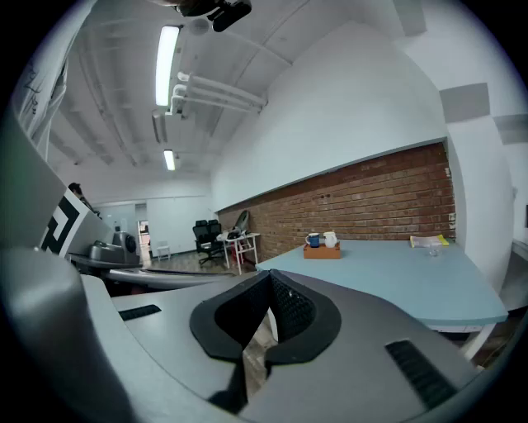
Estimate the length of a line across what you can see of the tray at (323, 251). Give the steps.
Actual size ≈ 23.2 cm
Opposite edges: (303, 253), (339, 250)
Size in the image = √((339 − 303)² + (253 − 250)²) = 36 px
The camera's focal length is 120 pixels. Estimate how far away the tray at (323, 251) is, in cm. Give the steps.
Distance from the camera = focal length × actual size ÷ size in the image = 120 × 23.2 ÷ 36 = 77.3 cm
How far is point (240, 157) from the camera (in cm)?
237.3
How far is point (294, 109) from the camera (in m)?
1.194
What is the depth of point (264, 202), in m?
2.065
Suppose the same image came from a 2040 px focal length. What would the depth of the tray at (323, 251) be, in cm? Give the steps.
Distance from the camera = focal length × actual size ÷ size in the image = 2040 × 23.2 ÷ 36 = 1314.7 cm
